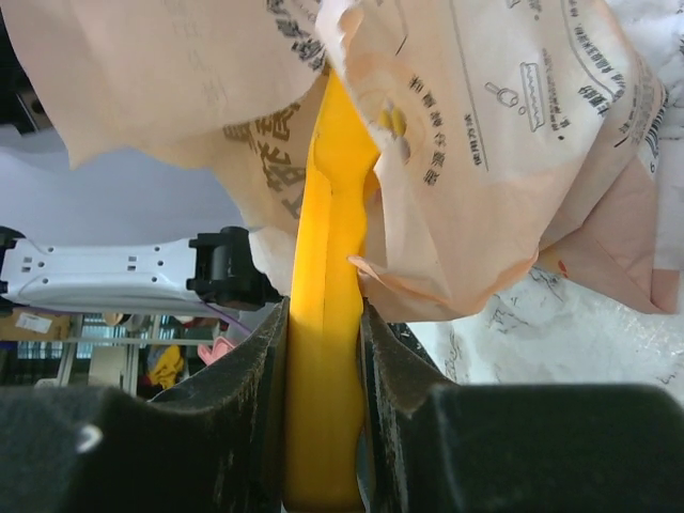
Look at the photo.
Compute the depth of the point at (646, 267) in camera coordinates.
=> 19.9 centimetres.
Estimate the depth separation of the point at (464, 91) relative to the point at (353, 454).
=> 4.4 centimetres.
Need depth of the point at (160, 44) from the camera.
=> 12.6 centimetres.
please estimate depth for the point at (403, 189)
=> 12.8 centimetres.
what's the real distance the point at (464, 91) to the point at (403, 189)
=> 4.6 centimetres.
